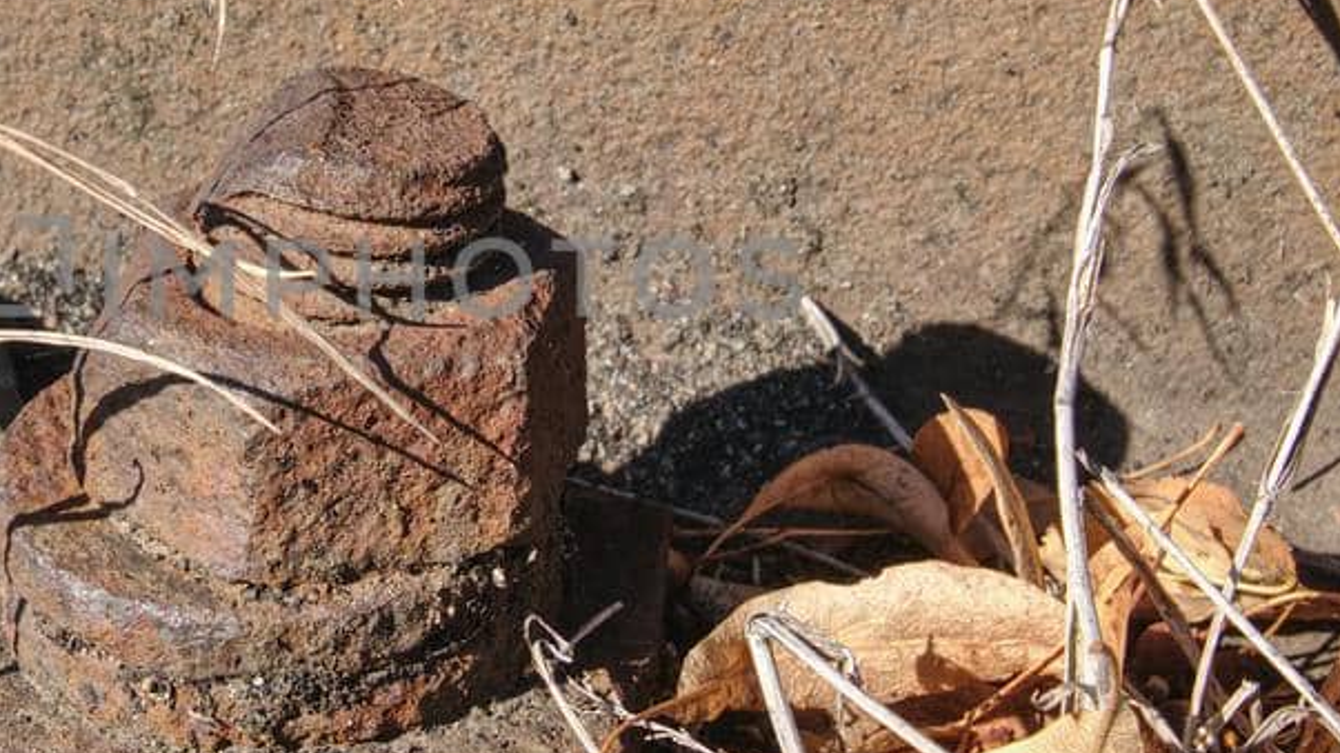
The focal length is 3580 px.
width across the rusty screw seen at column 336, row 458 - 4.0 centimeters
